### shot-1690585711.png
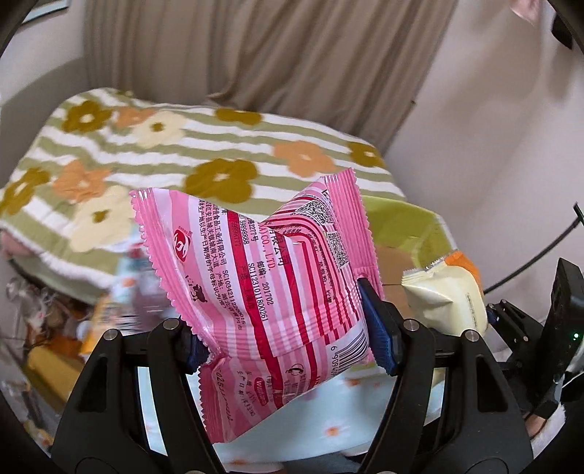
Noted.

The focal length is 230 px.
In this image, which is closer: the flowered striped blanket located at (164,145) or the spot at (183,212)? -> spot at (183,212)
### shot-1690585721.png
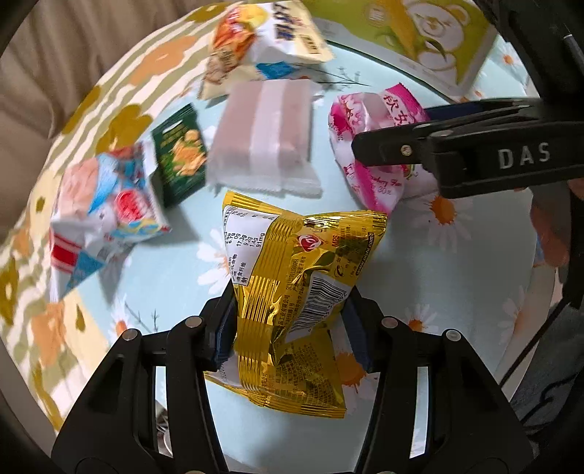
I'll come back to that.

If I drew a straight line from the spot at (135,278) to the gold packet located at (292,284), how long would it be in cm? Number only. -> 15.2
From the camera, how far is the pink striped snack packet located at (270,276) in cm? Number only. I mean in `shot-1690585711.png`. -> 8.1
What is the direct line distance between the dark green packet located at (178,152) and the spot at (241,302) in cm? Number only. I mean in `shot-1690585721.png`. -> 15.0
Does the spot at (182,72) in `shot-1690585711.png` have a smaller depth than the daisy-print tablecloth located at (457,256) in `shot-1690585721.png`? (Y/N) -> N.
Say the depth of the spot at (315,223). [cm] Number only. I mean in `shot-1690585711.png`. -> 9.9
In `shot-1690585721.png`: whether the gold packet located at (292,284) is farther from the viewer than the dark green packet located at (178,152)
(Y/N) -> N.
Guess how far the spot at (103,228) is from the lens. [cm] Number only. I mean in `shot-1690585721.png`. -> 11.1
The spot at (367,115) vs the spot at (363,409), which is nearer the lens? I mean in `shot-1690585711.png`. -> spot at (363,409)
